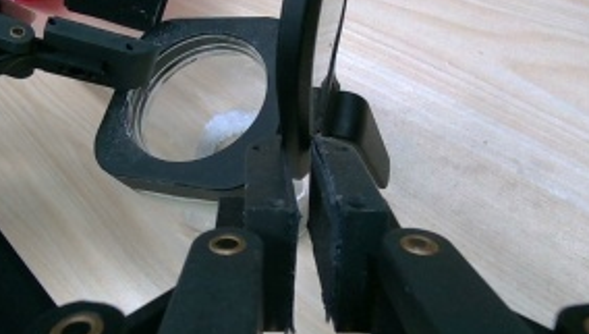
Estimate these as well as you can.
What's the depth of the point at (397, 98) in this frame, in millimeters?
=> It's 243mm away.
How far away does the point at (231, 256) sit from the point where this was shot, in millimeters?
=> I'd say 69mm.
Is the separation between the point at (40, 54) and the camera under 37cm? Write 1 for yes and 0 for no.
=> 1
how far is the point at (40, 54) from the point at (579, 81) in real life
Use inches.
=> Estimated: 9.4in.
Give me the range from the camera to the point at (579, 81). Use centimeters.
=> 22.6cm.
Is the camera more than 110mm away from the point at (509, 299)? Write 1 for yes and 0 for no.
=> 1
